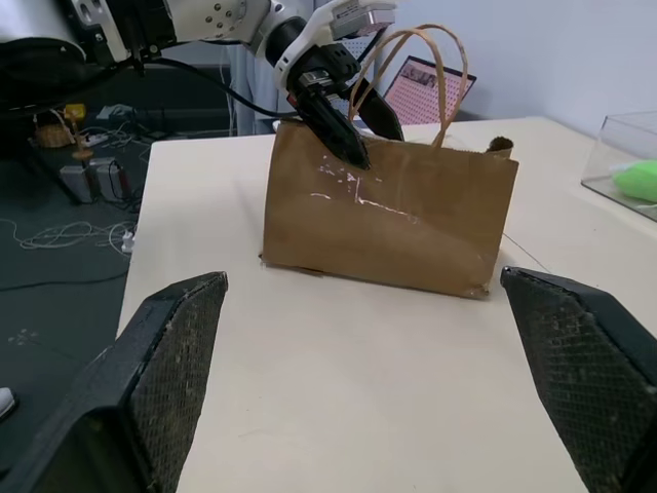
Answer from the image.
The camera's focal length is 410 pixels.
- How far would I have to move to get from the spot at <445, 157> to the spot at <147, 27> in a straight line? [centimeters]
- 25.0 centimetres
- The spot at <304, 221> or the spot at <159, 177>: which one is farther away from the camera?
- The spot at <159, 177>
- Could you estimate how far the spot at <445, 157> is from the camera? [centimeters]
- 31.6 centimetres
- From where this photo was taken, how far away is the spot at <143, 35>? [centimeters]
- 30.7 centimetres
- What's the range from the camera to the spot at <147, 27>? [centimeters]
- 30.5 centimetres
